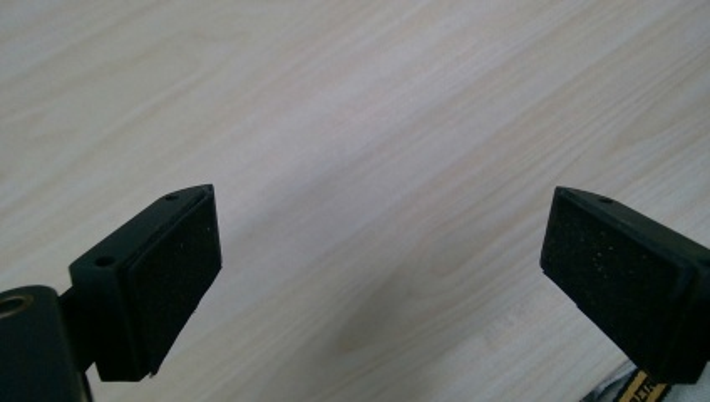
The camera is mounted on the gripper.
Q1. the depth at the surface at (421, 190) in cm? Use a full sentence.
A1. From the look of it, the surface at (421, 190) is 16.7 centimeters from the camera.

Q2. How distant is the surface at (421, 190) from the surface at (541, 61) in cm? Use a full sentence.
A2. Going straight from the surface at (541, 61) to the surface at (421, 190) covers 9.4 centimeters.

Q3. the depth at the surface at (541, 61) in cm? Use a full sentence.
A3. Relative to the camera, the surface at (541, 61) sits at a depth of 18.3 centimeters.

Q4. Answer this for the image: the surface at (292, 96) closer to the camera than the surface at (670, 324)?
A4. no

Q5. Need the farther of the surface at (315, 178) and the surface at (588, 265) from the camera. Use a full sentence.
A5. Of the surface at (315, 178) and the surface at (588, 265), the more distant from the viewpoint is the surface at (315, 178).

